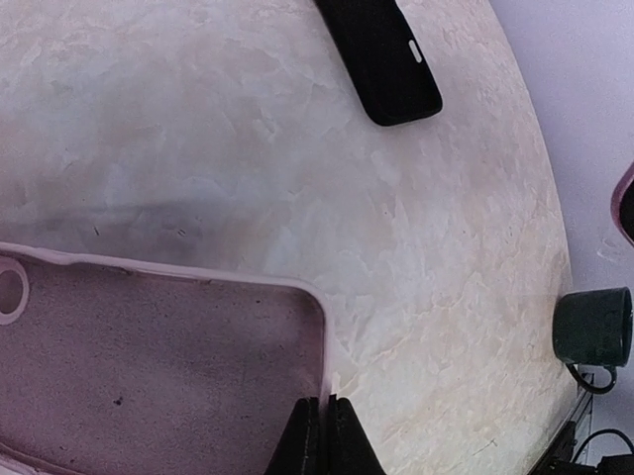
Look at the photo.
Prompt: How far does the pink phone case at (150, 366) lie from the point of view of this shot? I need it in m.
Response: 0.10 m.

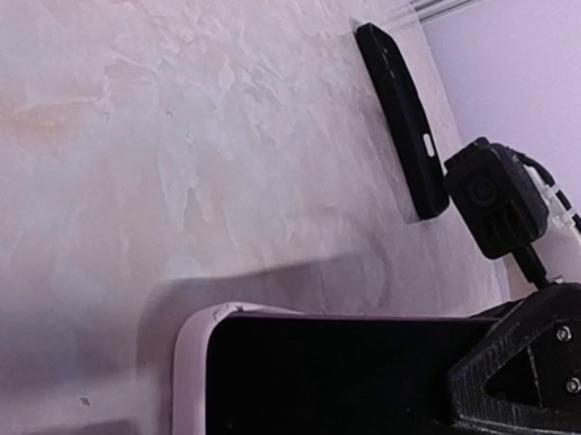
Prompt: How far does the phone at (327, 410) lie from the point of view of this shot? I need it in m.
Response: 0.11 m.

